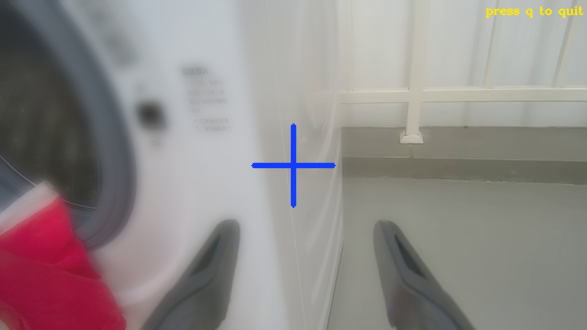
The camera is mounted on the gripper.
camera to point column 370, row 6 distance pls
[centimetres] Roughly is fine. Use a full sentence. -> Point column 370, row 6 has a depth from the camera of 96 cm.
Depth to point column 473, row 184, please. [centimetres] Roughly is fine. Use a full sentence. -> Looking through the camera, point column 473, row 184 is about 96 cm away.
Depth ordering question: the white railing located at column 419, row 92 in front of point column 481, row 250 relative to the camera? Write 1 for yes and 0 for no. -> 0
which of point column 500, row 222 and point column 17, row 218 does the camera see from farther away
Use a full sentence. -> Looking at point column 500, row 222 and point column 17, row 218, the one further back is point column 500, row 222.
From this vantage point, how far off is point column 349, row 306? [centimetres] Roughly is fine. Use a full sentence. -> From the viewpoint of this photo, point column 349, row 306 is 62 cm away.
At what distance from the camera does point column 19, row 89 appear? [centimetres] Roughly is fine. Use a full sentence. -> The depth of point column 19, row 89 is 52 cm.
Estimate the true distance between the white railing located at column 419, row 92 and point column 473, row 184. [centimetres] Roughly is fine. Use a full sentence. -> A string stretched from the white railing located at column 419, row 92 to point column 473, row 184 would measure 30 cm.
